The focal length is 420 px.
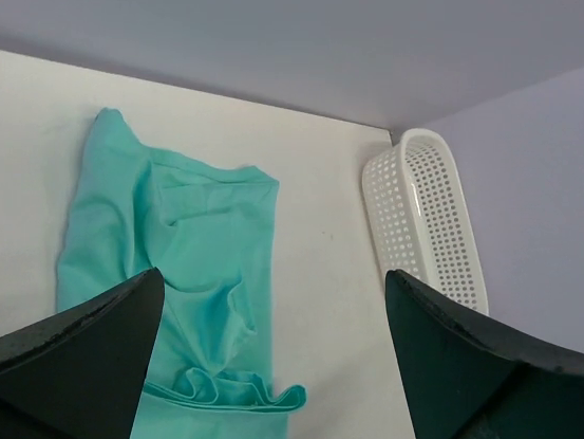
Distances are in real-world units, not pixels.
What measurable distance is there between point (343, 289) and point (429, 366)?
0.46m

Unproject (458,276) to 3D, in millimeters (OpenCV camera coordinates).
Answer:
(308, 105, 763)

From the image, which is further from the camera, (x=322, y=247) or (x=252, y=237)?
(x=322, y=247)

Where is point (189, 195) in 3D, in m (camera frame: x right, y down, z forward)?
(-0.092, -0.022, 0.374)

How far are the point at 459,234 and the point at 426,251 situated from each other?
230mm

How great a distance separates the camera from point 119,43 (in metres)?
0.34

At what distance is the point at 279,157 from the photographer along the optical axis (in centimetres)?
50.8

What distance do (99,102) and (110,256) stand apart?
13.4 centimetres

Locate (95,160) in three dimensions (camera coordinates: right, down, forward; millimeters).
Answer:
(-143, -43, 300)

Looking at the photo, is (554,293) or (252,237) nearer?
(252,237)

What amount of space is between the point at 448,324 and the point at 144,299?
0.289 ft

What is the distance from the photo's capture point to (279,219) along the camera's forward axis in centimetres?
48.6

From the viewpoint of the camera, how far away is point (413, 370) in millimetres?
115

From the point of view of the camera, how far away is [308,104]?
0.57 metres

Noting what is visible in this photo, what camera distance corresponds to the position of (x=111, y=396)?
103mm

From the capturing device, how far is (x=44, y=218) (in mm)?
293

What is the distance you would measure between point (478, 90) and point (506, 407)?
694 millimetres

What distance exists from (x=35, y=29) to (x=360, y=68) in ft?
1.07

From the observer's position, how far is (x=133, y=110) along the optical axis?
0.37m

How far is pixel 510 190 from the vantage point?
0.72m

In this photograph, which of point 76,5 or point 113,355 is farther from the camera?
point 76,5

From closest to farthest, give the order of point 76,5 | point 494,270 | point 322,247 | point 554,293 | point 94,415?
point 94,415
point 76,5
point 322,247
point 554,293
point 494,270

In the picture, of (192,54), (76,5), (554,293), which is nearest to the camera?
(76,5)
